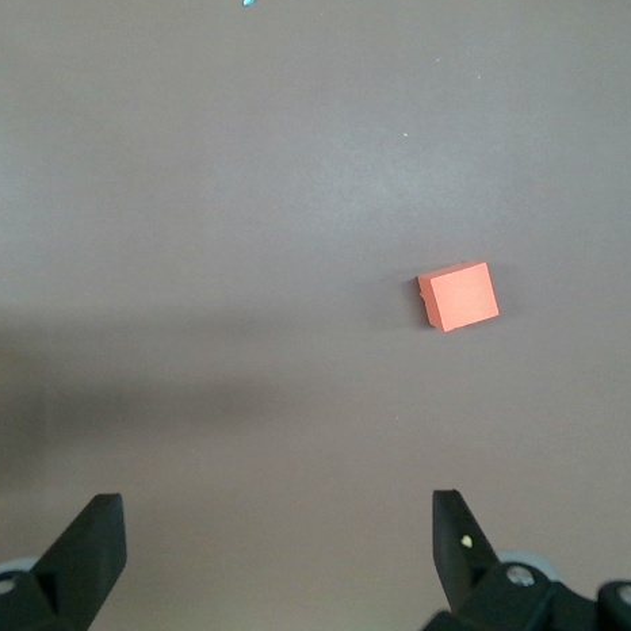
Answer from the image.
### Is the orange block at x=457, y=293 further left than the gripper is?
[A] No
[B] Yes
[A] No

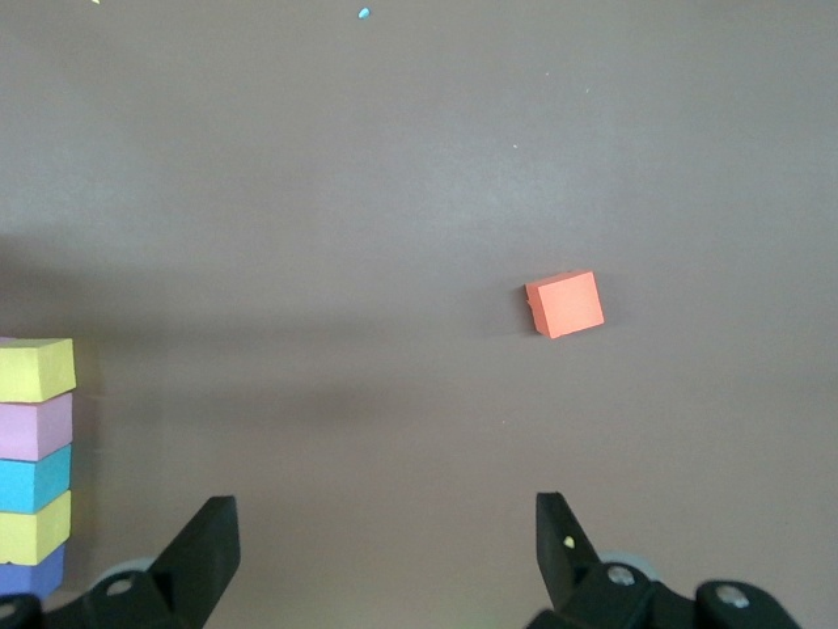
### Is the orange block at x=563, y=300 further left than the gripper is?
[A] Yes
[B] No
[B] No

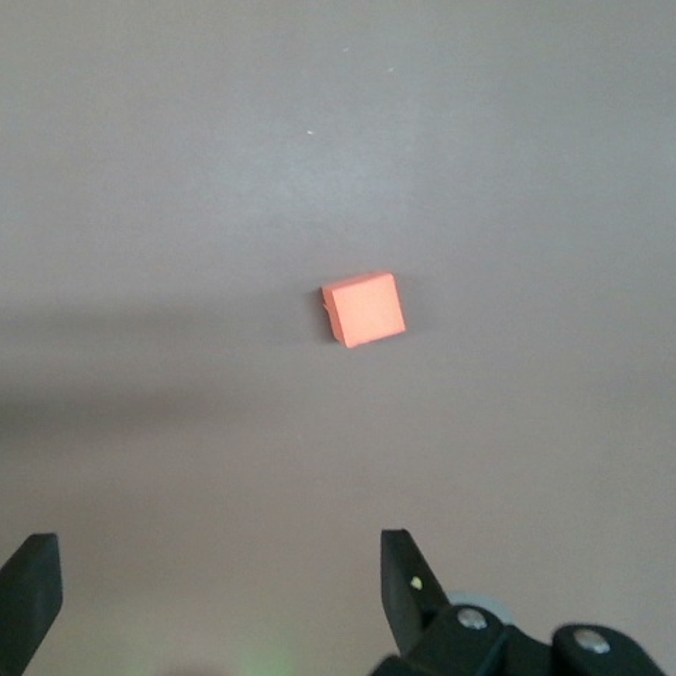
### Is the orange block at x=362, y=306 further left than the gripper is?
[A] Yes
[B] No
[B] No

